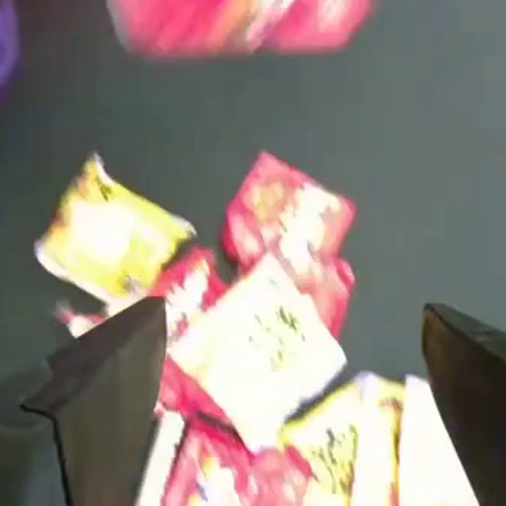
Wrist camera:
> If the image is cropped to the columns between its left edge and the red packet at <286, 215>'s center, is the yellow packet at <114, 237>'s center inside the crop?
yes
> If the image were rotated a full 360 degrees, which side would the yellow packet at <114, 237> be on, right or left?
left
